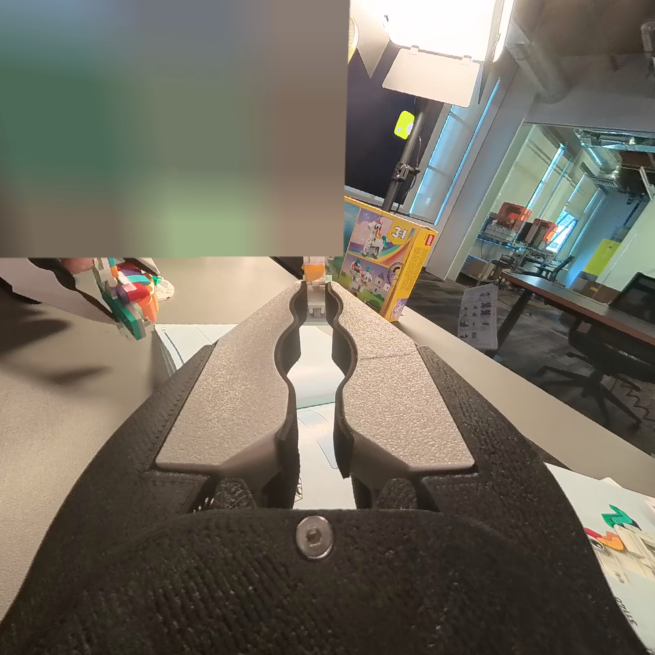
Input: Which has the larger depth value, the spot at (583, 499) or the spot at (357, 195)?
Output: spot at (357, 195)
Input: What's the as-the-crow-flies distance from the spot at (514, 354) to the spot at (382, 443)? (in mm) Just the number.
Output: 3377
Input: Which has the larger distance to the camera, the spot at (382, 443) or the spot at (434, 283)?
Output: spot at (434, 283)
